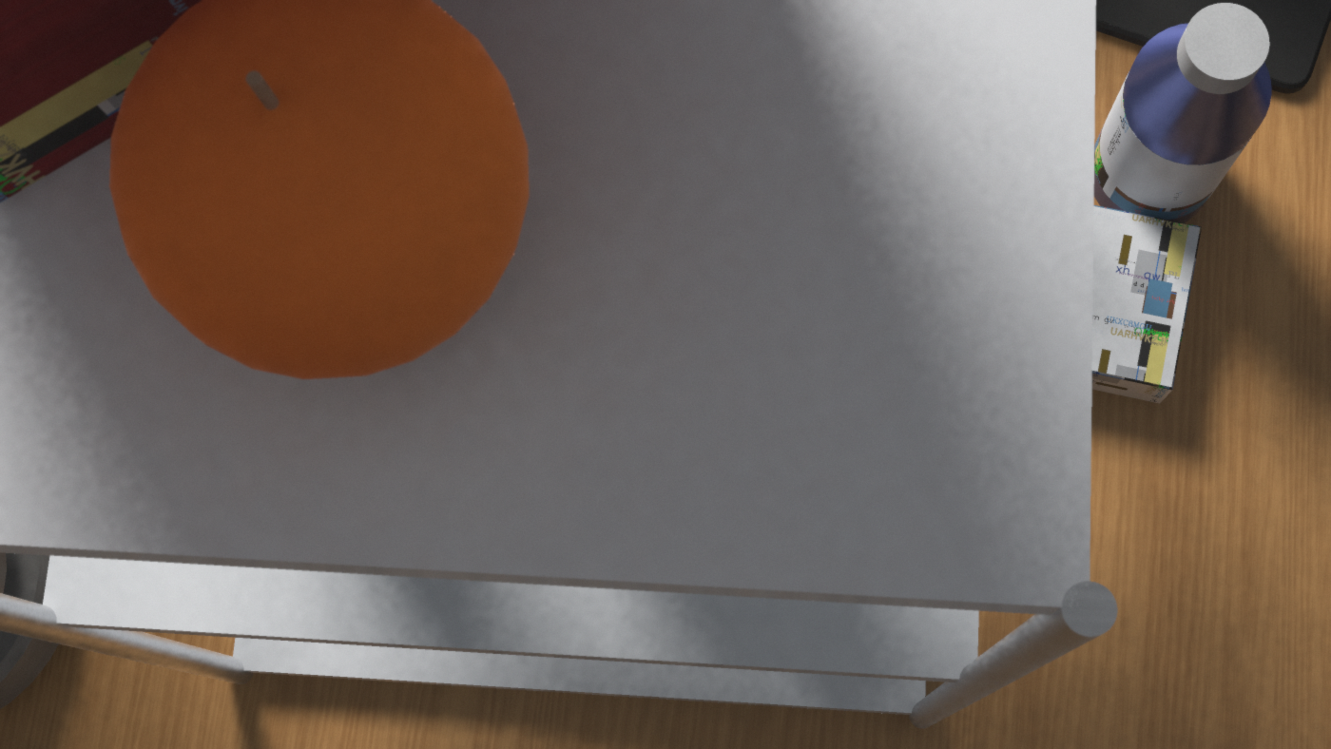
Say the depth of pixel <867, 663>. roughly 52.2 cm
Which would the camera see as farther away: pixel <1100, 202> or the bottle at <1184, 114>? pixel <1100, 202>
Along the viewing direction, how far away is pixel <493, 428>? roughly 34.6 cm
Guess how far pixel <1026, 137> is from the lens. roughly 35.3 cm
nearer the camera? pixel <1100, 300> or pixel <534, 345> pixel <534, 345>
